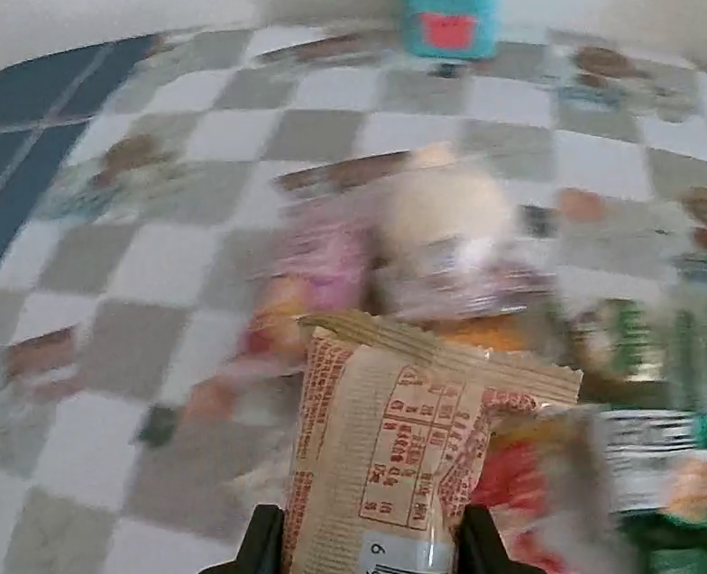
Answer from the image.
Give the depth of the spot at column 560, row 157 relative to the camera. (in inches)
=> The spot at column 560, row 157 is at a depth of 13.7 inches.
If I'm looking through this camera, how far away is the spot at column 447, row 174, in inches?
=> The distance from the camera to the spot at column 447, row 174 is 10.1 inches.
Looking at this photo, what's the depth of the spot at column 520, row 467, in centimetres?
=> The spot at column 520, row 467 lies at roughly 20.6 centimetres from the camera.
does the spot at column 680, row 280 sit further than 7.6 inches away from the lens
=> Yes.
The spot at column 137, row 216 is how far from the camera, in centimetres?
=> Looking through the camera, the spot at column 137, row 216 is about 36.5 centimetres away.
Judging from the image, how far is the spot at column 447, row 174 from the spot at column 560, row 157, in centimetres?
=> Straight-line distance, the spot at column 447, row 174 to the spot at column 560, row 157: 13.5 centimetres.
